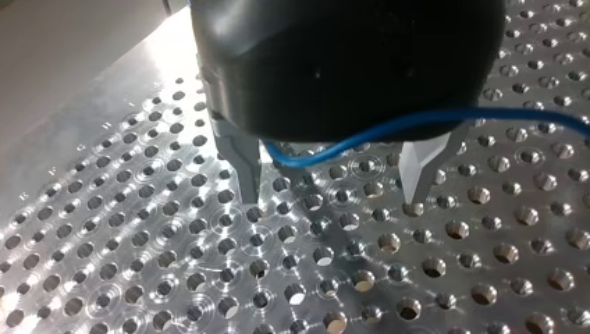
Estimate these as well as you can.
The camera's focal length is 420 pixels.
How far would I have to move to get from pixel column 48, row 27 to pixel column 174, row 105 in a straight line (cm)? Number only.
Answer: 19.1
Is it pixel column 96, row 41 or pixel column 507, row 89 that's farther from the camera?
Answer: pixel column 96, row 41
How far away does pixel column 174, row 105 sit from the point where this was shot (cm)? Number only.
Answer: 25.9
